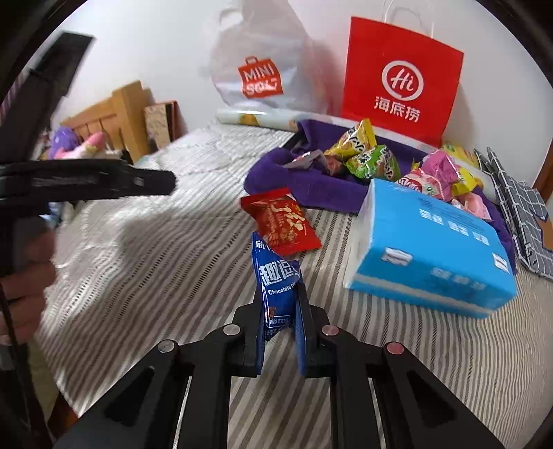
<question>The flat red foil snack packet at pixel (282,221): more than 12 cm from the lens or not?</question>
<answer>yep</answer>
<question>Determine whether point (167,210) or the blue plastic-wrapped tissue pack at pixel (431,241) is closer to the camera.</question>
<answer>the blue plastic-wrapped tissue pack at pixel (431,241)</answer>
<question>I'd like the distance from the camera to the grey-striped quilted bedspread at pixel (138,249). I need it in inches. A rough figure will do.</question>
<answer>7 in</answer>
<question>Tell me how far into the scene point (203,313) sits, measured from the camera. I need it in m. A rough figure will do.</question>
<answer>0.14 m</answer>
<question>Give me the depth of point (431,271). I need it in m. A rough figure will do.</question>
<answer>0.11 m</answer>
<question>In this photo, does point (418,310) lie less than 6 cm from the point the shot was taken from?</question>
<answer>nope</answer>
